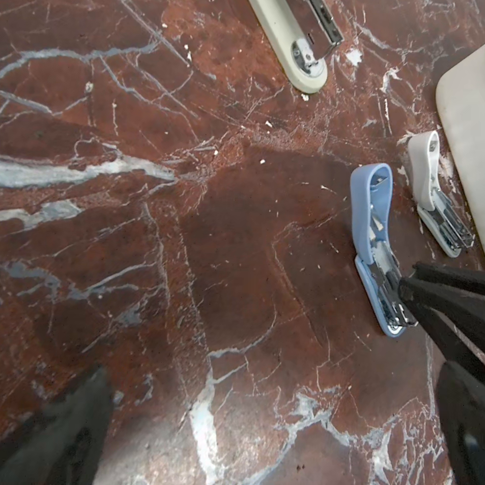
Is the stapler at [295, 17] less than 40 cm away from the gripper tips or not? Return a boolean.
True
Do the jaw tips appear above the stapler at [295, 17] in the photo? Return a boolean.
False
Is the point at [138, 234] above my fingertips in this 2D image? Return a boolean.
True
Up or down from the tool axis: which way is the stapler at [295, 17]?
Up
